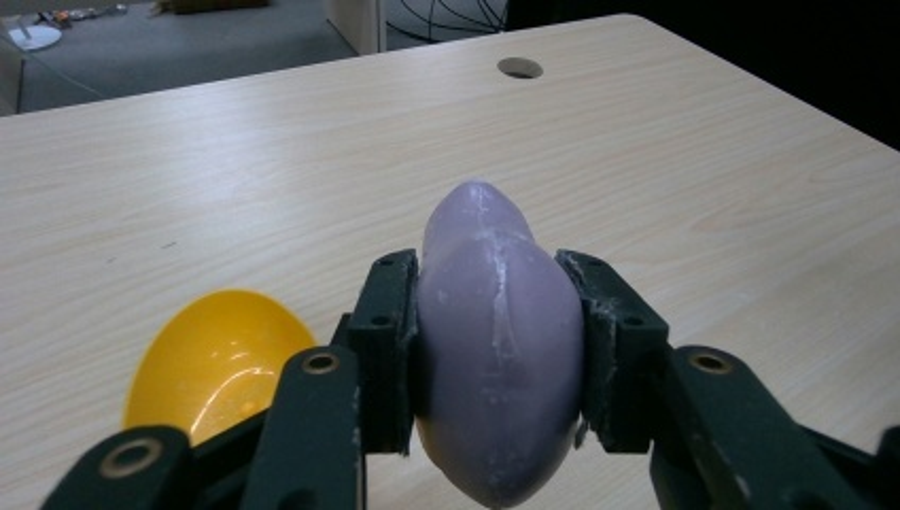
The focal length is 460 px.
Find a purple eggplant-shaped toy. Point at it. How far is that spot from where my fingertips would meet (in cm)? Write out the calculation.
Where the fingertips would meet: pixel (489, 285), depth ~ 11.4 cm
Purple eggplant-shaped toy: pixel (495, 351), depth ~ 7.2 cm
Ahead = object depth - fingertip depth = 7.2 - 11.4 = -4.2 cm
Right of the fingertips ~ -0.3 cm
Down from the fingertips ~ 0.7 cm
Distance = sqrt(ahead**2 + right**2 + down**2) = sqrt((-4.2)**2 + (-0.3)**2 + 0.7**2) = 4.3 cm
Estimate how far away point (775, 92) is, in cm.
52.0
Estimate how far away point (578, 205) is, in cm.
35.5
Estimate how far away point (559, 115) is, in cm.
44.1
